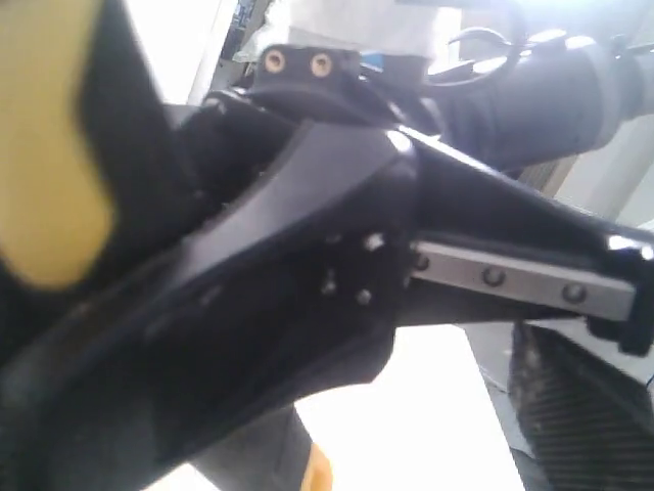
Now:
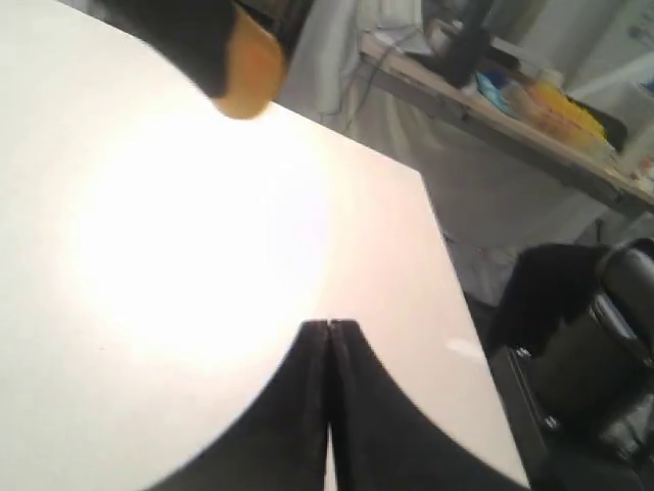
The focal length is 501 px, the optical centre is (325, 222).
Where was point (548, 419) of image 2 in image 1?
out of view
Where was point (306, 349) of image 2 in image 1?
on the gripper
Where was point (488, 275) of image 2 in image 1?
hidden
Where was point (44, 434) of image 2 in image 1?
out of view
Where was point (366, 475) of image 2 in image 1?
on the gripper
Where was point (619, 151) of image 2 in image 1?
out of view
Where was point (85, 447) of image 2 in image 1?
out of view
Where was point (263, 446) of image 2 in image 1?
on the gripper
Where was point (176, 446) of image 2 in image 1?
out of view
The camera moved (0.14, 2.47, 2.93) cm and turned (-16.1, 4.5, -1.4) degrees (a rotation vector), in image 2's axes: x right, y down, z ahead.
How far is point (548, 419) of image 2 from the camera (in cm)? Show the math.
Match in image 1: out of view, so can't triangulate
Estimated depth ≈ 44.2 cm
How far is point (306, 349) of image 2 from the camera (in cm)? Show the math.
Match in image 1: it moves with the camera, so can't triangulate
Estimated depth ≈ 9.8 cm
